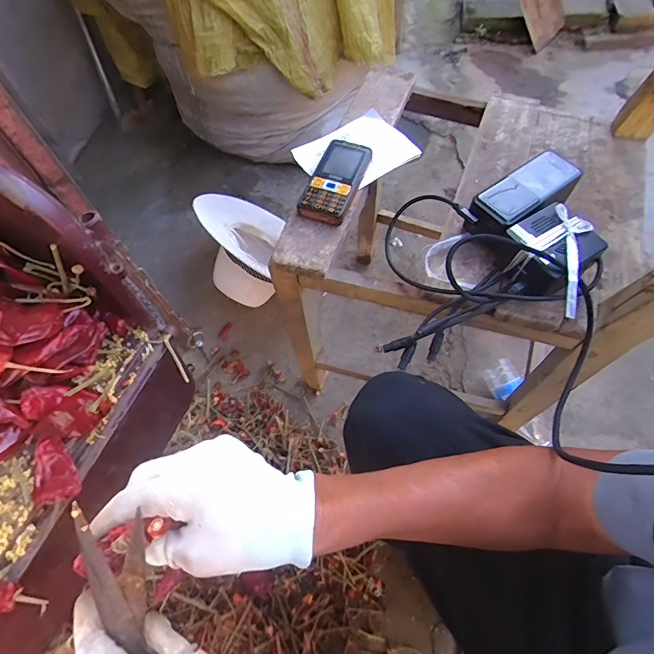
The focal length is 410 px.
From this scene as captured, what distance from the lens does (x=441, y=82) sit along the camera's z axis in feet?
3.948

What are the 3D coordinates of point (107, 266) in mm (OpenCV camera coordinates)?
(-206, -57, 385)

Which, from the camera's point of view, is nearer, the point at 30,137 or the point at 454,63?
the point at 30,137

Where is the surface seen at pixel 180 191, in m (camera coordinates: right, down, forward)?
(-0.398, -0.368, 1.116)

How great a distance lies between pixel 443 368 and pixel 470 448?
1.649 feet

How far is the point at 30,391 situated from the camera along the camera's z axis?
40.5cm

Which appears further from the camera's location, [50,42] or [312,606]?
[50,42]

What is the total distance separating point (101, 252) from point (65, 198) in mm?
198

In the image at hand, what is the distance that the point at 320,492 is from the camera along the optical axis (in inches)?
11.15

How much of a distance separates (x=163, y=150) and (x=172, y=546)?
3.883ft

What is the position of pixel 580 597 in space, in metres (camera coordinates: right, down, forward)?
(0.215, 0.229, 0.349)

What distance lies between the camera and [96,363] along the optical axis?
0.463 m

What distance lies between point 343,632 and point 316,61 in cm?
102.2

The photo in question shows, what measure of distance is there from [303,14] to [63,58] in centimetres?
72.9

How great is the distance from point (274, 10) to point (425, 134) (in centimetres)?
53.7

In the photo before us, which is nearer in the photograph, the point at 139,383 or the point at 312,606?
the point at 139,383

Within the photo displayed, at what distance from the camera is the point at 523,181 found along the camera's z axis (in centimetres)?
43.8

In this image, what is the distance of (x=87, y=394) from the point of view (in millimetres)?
421

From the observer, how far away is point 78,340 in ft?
1.447

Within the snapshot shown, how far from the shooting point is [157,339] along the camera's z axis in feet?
1.587

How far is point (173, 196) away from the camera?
1108 mm

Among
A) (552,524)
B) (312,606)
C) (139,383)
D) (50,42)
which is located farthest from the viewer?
(50,42)

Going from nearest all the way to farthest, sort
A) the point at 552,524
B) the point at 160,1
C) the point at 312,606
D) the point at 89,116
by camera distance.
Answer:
the point at 552,524 < the point at 312,606 < the point at 160,1 < the point at 89,116
